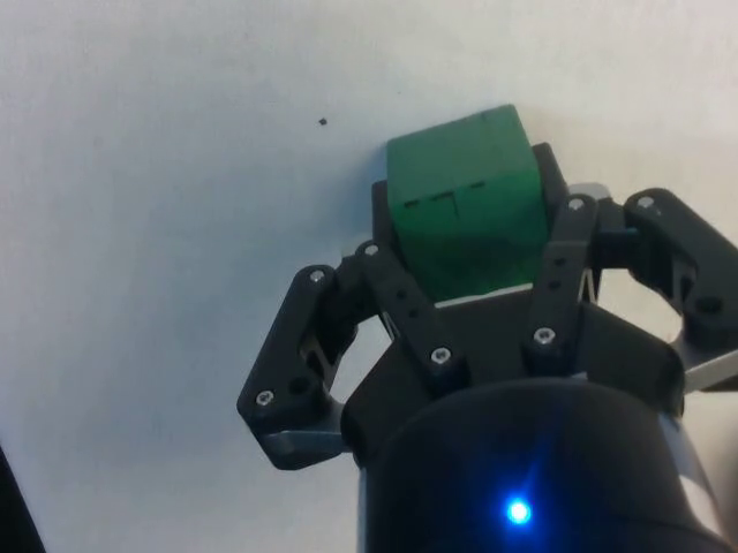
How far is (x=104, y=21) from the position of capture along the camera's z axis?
24.1cm

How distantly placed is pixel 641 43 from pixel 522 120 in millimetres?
47

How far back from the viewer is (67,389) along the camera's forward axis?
34.3 cm

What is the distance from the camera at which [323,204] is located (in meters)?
0.284

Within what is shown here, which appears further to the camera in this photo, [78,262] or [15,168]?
[78,262]

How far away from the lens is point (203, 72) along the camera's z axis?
25.1 cm

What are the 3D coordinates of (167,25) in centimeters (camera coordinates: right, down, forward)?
(-7.0, -9.0, 24.2)

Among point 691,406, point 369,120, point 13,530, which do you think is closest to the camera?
point 369,120

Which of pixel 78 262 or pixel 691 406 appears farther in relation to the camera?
pixel 691 406

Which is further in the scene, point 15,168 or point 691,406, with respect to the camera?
point 691,406

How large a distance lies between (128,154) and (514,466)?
0.701 ft

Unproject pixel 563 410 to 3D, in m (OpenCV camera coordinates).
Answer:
(0.031, 0.020, 0.115)

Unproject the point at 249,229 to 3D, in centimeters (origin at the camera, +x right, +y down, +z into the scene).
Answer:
(-5.0, -2.5, 29.0)

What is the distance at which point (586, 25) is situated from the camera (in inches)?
9.60

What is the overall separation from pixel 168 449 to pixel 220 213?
14.9 cm

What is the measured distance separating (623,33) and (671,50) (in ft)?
0.063

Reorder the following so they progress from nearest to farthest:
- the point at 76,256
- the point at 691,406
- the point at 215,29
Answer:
the point at 215,29, the point at 76,256, the point at 691,406

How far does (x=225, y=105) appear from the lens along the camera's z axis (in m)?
0.259

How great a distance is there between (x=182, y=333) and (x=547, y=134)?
0.181m

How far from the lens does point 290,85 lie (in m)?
0.255

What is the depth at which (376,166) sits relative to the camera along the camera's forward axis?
0.274 meters

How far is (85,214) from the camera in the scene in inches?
11.23

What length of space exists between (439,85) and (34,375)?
9.16 inches
